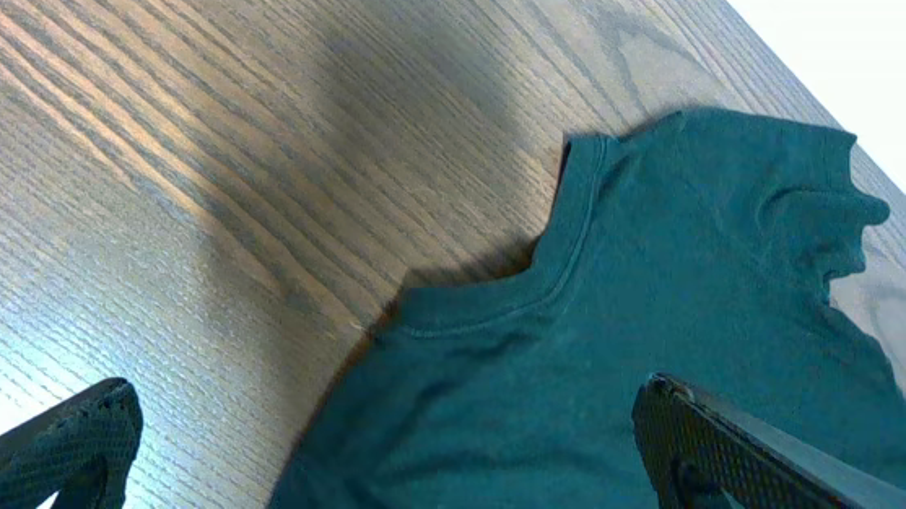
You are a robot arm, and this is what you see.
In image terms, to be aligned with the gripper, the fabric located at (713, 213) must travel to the left.
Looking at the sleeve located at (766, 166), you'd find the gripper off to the left in this shot.
